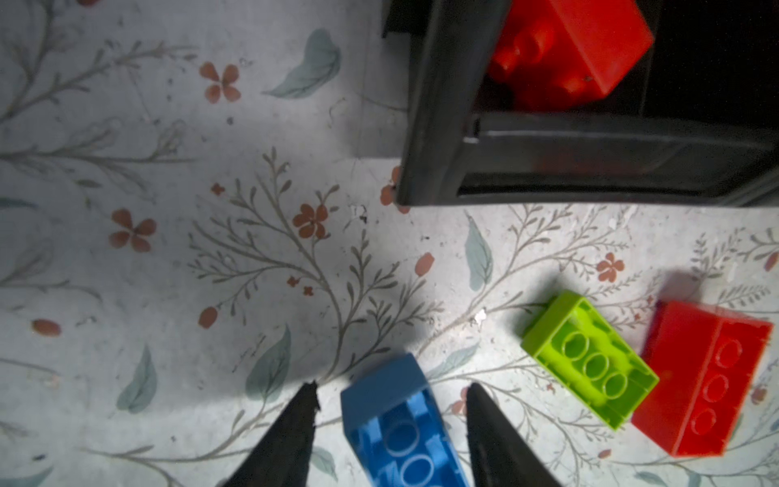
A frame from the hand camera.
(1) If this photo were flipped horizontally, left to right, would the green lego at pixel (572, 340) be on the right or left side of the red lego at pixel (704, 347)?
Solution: Right
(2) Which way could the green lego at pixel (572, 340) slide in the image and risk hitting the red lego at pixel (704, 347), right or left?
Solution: Right
